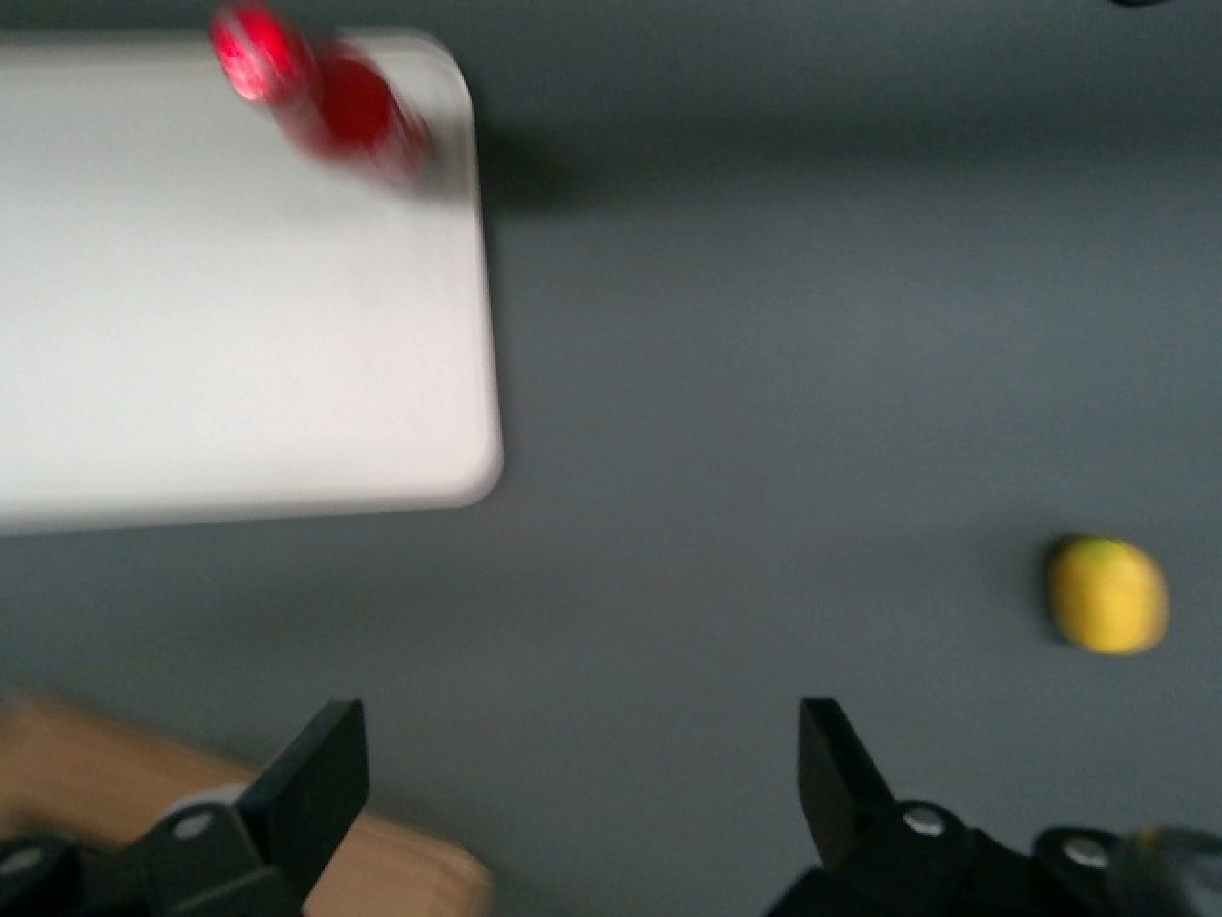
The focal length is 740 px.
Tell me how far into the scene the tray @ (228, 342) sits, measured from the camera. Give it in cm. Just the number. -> 44.6
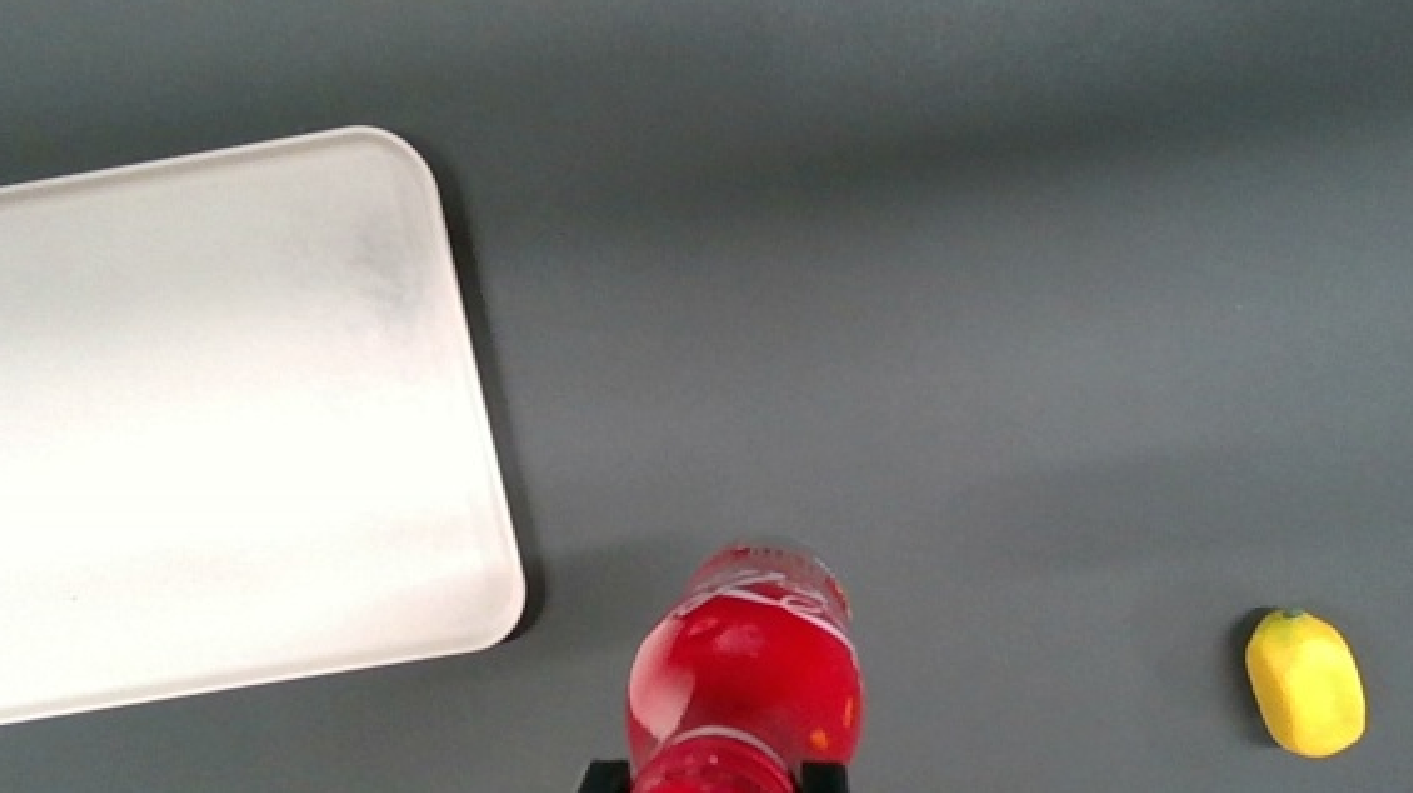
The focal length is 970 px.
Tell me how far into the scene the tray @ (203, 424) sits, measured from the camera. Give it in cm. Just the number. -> 48.4
